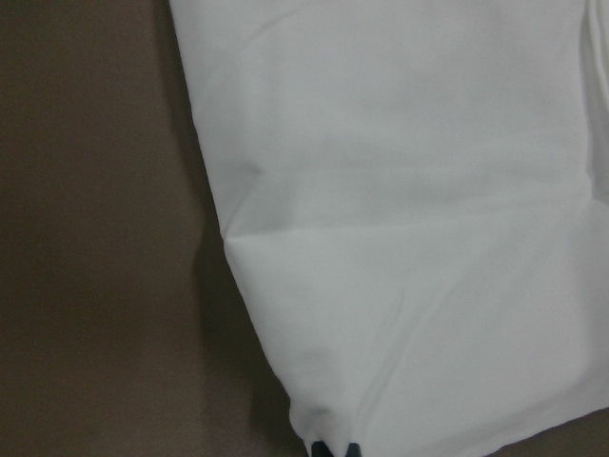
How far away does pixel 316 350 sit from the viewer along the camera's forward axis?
0.561ft

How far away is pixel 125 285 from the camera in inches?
6.66

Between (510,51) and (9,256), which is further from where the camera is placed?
(510,51)

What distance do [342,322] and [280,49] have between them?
4.82 inches

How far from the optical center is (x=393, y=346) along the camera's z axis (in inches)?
7.94

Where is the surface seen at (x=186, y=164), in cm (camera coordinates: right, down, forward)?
(-4.8, -2.7, 18.0)

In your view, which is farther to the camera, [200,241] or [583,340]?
[583,340]

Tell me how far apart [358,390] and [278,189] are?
0.299 feet

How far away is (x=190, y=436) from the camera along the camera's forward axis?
0.577ft

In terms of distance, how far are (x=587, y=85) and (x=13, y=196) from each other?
12.57 inches

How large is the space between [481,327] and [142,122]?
189mm

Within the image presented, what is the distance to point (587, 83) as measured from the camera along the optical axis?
28.1 centimetres

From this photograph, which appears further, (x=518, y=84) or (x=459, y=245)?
(x=518, y=84)

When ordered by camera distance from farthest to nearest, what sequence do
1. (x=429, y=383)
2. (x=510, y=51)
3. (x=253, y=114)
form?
(x=510, y=51)
(x=429, y=383)
(x=253, y=114)

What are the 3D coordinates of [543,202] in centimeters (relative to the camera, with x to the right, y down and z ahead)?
(13.9, -1.7, 25.7)

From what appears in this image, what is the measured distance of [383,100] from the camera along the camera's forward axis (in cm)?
21.7

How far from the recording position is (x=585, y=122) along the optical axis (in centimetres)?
27.5

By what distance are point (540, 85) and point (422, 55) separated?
0.276 feet

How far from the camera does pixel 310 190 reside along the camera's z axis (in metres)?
0.19

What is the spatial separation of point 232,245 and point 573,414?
0.744ft

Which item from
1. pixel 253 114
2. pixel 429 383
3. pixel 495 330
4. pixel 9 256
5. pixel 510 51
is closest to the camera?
pixel 9 256

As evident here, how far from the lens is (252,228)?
178mm

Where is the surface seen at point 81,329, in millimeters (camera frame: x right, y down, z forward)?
(-82, 36, 163)
